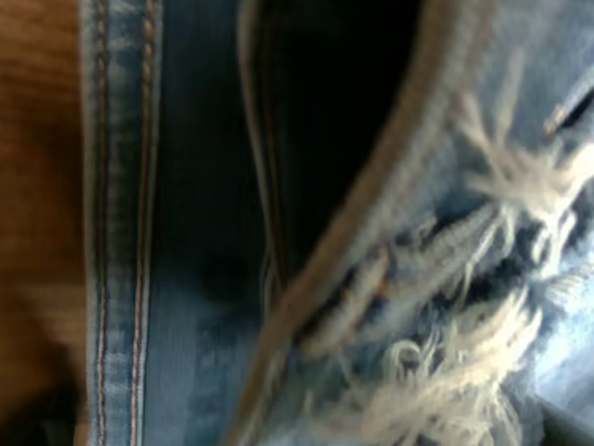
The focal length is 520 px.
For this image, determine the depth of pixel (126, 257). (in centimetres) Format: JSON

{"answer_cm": 8.6}

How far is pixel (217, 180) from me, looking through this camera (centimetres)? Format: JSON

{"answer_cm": 8.8}

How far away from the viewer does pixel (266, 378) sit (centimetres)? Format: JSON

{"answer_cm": 10.4}

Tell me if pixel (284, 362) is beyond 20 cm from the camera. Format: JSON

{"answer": false}

